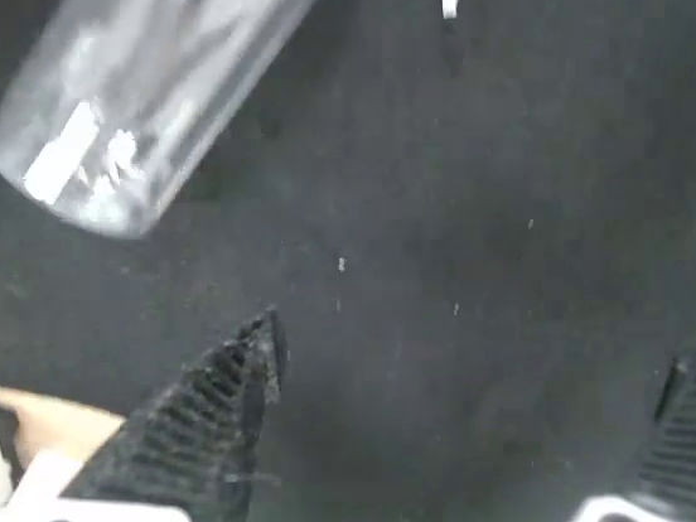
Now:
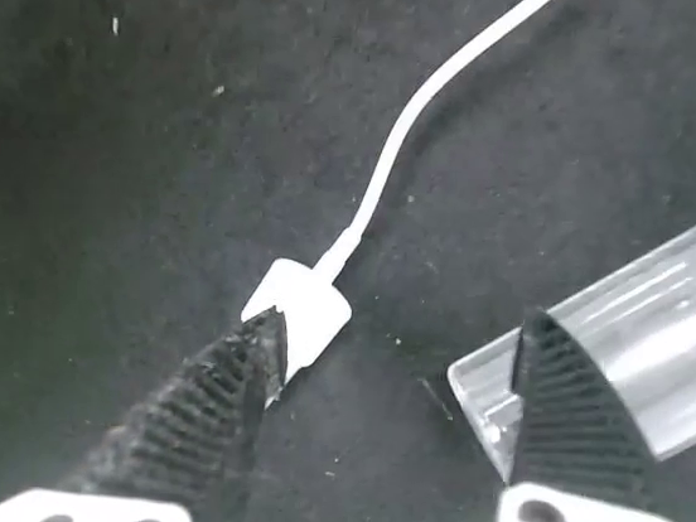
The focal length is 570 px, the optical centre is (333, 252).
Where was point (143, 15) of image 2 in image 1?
out of view
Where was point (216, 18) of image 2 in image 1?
out of view
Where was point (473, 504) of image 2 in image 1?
[147, 269]
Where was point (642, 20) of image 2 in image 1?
out of view
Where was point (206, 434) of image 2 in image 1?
on the gripper
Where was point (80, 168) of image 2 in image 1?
out of view
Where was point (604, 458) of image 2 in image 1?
on the gripper
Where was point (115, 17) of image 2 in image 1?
out of view
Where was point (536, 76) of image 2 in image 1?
out of view
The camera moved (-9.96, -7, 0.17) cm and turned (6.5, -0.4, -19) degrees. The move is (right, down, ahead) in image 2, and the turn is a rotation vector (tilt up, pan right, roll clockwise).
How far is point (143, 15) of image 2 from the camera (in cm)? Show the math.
Match in image 1: out of view, so can't triangulate
Depth by eye: about 13.9 cm
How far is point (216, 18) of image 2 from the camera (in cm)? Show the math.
Match in image 1: out of view, so can't triangulate
Depth by eye: about 14.0 cm
